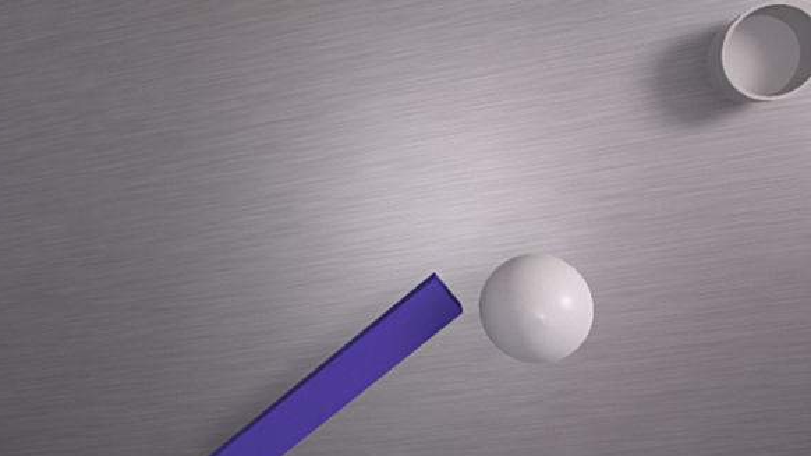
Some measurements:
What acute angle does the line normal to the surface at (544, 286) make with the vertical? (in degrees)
34 degrees
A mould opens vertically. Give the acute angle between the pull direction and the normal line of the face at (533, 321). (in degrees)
11 degrees
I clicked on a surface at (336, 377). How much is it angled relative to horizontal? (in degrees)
0 degrees
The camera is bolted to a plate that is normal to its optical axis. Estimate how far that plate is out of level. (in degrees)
5 degrees
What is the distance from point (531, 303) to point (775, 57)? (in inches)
5.0 inches
